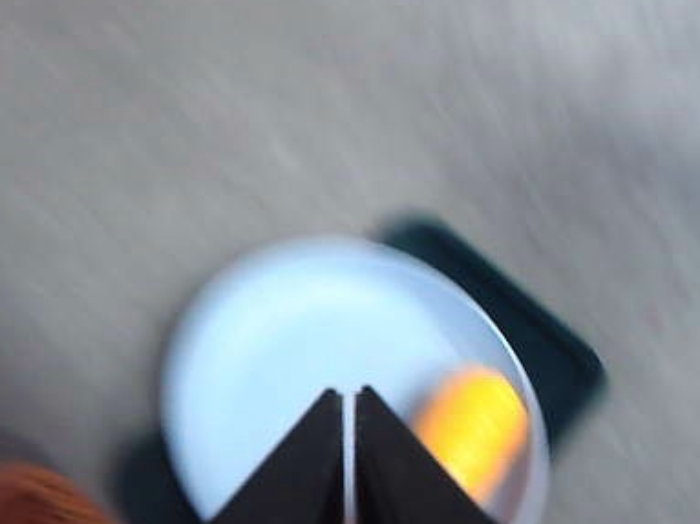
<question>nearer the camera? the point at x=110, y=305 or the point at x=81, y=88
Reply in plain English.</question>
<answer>The point at x=110, y=305 is nearer the lens.</answer>
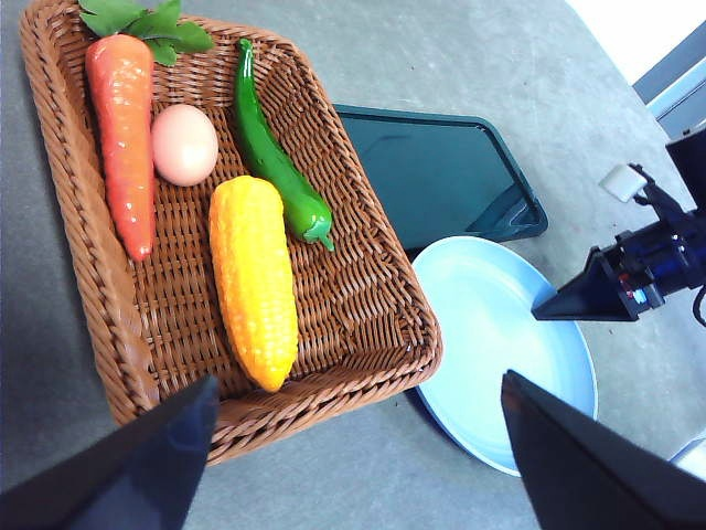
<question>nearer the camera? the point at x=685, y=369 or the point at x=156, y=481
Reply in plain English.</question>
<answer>The point at x=156, y=481 is nearer the lens.</answer>
